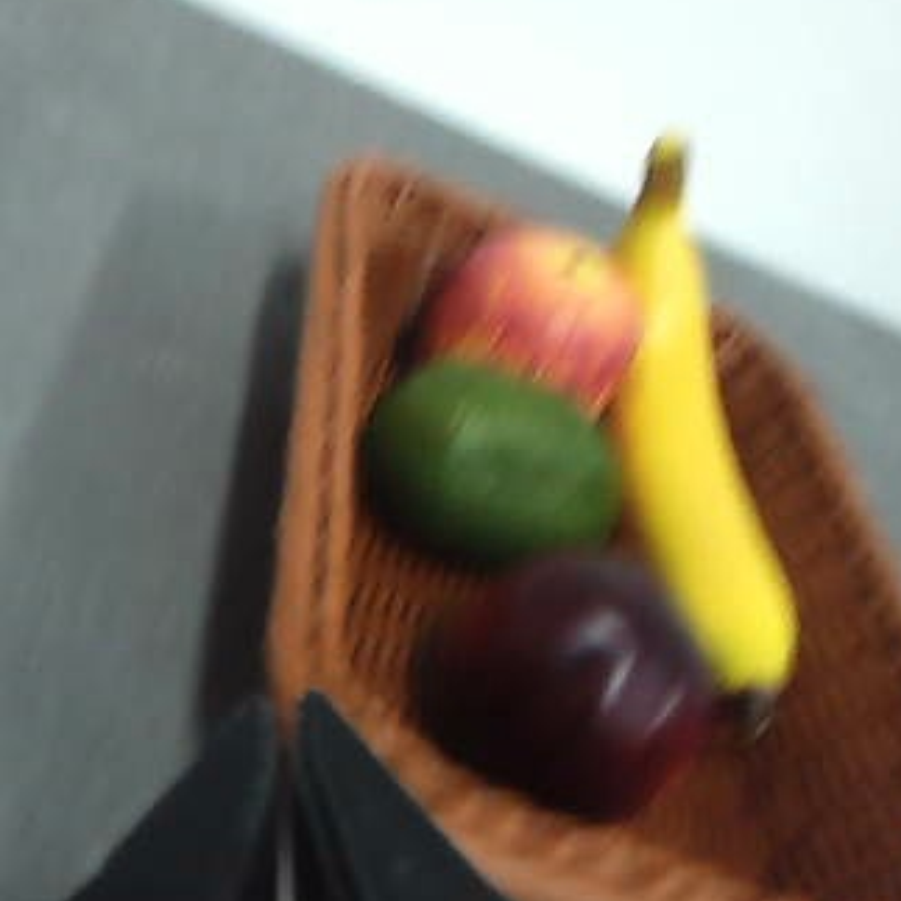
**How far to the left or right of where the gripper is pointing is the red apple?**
right by 80 millimetres

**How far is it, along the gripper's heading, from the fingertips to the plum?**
137 millimetres

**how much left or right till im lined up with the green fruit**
right by 55 millimetres

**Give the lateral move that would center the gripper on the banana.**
right by 127 millimetres

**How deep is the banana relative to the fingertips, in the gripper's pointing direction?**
270 millimetres

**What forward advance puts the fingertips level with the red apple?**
279 millimetres

